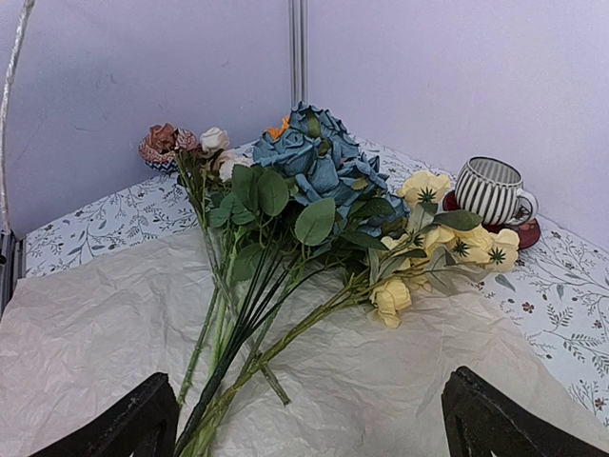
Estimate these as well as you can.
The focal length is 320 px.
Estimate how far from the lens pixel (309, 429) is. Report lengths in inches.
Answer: About 8.3 in
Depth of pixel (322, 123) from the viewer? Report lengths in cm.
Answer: About 36.0 cm
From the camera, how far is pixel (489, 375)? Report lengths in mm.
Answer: About 241 mm
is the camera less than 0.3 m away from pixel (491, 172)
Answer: No
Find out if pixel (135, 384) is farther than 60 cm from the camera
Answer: No
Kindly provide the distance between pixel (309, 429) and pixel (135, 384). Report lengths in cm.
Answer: About 15.6 cm
